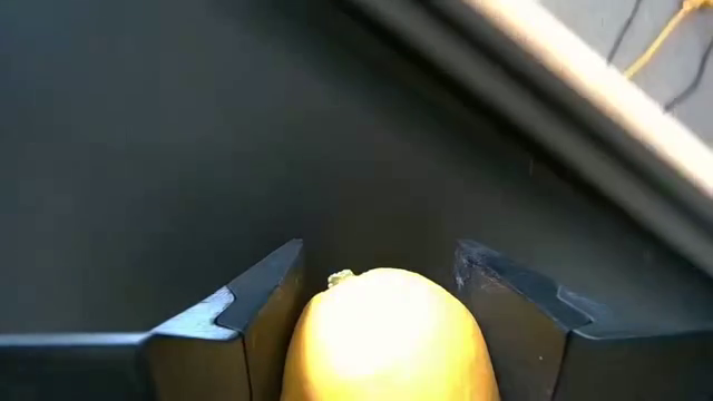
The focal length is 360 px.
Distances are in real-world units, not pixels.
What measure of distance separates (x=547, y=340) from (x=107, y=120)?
12.6 cm

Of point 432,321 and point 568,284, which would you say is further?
point 568,284

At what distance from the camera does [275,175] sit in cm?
11.4

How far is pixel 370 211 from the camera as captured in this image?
118 mm

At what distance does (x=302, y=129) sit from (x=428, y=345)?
0.237 ft

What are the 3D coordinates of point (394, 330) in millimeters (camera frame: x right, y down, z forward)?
(8, 26, 74)

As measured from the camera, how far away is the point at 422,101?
116 mm

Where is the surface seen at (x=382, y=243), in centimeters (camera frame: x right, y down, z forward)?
(0.9, 1.4, 12.0)

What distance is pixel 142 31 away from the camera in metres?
0.104

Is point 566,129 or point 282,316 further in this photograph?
point 566,129

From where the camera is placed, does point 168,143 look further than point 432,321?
Yes

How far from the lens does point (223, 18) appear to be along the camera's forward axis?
0.107 m

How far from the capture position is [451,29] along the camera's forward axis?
104mm

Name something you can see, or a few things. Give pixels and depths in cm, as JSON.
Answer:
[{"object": "round orange-yellow citrus fruit", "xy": [384, 335], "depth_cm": 7.3}]

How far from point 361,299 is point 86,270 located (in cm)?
8.9

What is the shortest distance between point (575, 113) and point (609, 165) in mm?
22

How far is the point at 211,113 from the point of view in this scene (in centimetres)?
10.9

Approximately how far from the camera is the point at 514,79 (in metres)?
0.107
